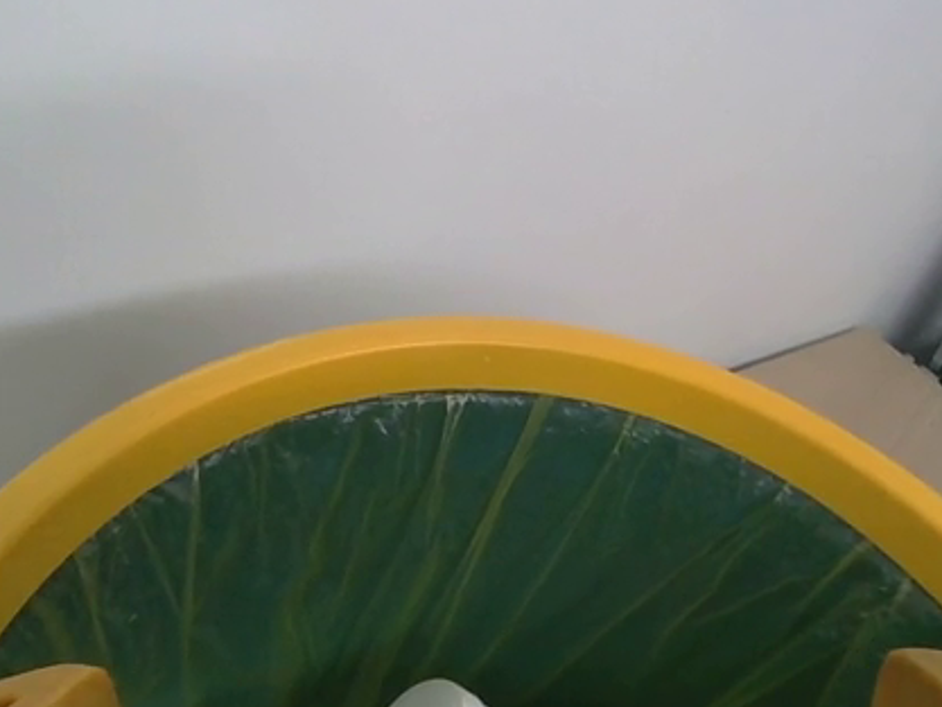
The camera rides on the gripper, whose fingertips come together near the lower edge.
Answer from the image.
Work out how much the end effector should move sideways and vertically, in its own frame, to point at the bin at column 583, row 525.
0.032 m right and 0.100 m down
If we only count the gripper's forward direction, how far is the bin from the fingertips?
approximately 0.170 m
